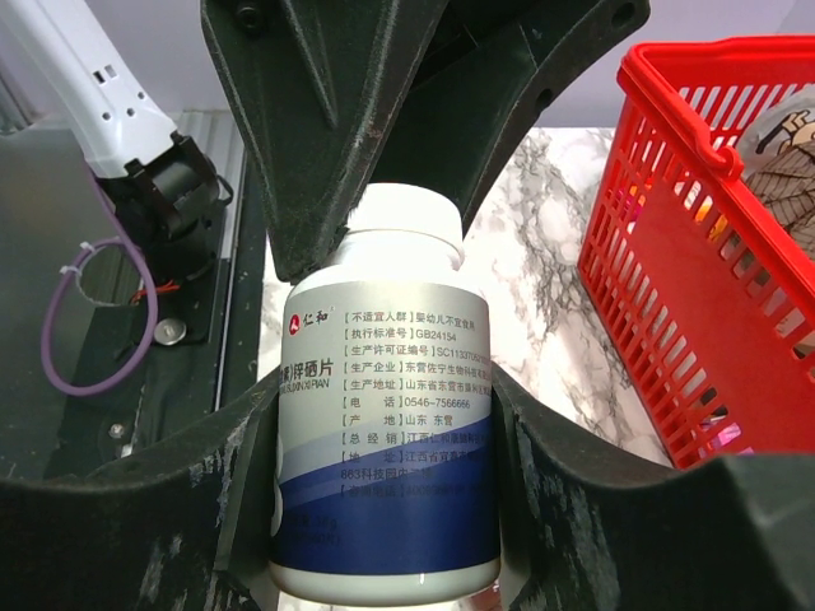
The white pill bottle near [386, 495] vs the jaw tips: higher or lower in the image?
lower
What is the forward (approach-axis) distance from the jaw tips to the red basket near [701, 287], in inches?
6.3
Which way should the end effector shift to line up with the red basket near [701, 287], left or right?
right
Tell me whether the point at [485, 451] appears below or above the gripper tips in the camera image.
below
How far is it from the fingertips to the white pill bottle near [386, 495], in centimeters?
6.0
